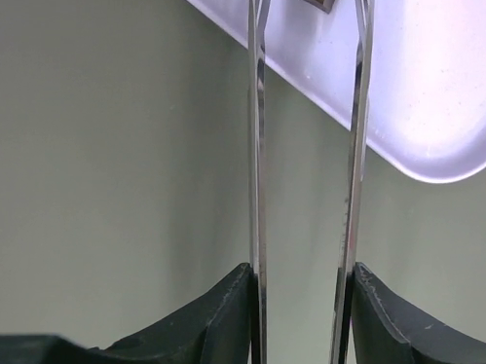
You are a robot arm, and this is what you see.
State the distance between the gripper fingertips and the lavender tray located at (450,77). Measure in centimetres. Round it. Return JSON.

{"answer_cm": 12}

